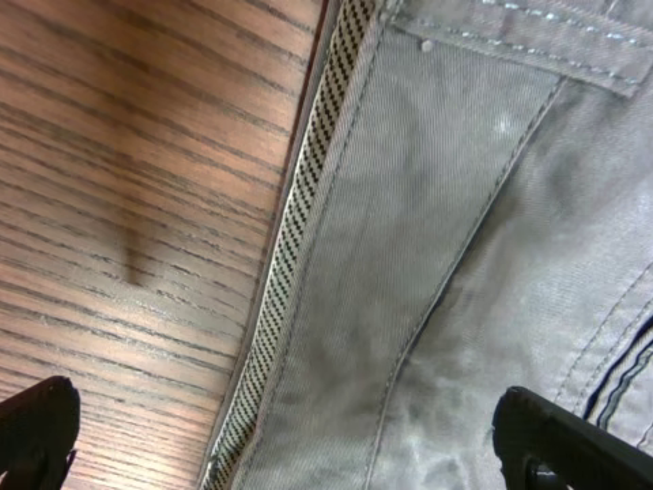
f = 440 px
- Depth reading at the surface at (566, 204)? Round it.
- The range from the camera to the surface at (566, 204) is 12 cm.
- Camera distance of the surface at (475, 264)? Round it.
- Judging by eye, the surface at (475, 264) is 13 cm from the camera.
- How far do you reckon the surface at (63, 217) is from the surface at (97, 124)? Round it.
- The surface at (63, 217) and the surface at (97, 124) are 3 cm apart.
